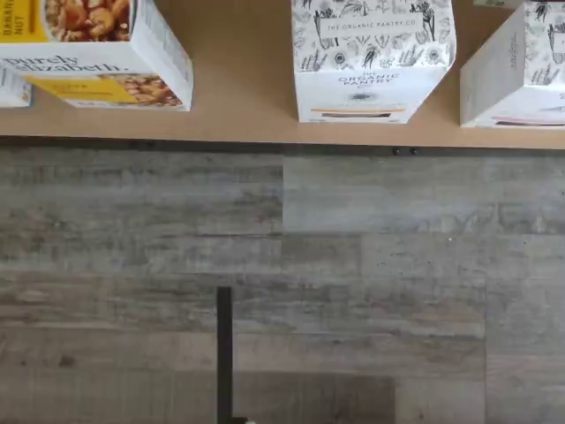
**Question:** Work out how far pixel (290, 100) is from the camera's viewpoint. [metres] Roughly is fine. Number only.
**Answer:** 0.60

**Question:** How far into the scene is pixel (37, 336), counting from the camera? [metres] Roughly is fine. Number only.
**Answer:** 0.67

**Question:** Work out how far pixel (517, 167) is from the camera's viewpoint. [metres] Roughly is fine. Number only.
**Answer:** 0.65

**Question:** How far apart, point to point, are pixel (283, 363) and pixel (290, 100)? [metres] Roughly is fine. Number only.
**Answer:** 0.32

